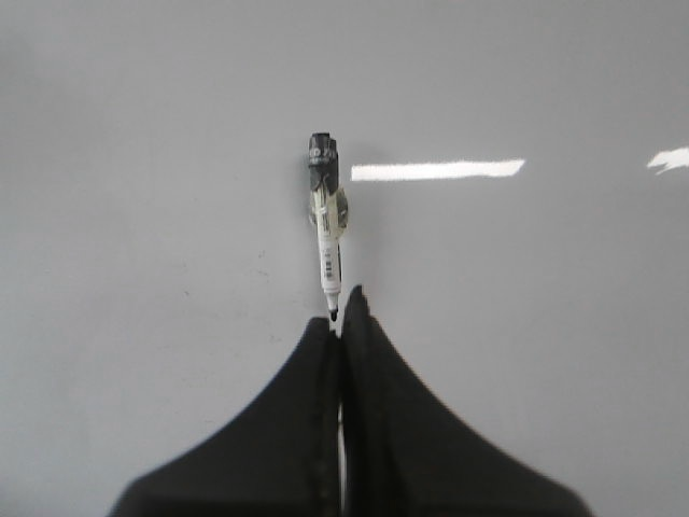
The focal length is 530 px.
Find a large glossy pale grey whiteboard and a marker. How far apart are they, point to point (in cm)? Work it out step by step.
Large glossy pale grey whiteboard: at (158, 259), depth ≈ 39.3 cm
Marker: at (328, 201), depth ≈ 36.9 cm
Difference in the image plane ≈ 13.3 cm
Depth difference = 39.3 − 36.9 = 2.4 cm
Straight-line distance = √(difference in the image plane² + depth difference²) = √(13.3² + 2.4²) = 13.5 cm
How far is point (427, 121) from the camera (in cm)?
39.6
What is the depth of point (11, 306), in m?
0.391
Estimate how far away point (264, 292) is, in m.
0.398
